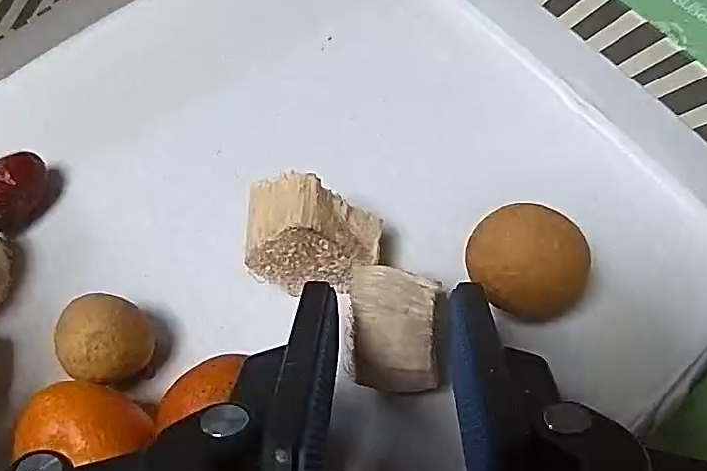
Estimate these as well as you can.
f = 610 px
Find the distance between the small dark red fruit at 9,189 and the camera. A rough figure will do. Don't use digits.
six inches
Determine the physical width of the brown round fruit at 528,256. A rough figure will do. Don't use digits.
one inch
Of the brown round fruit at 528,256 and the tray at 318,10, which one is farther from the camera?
the tray
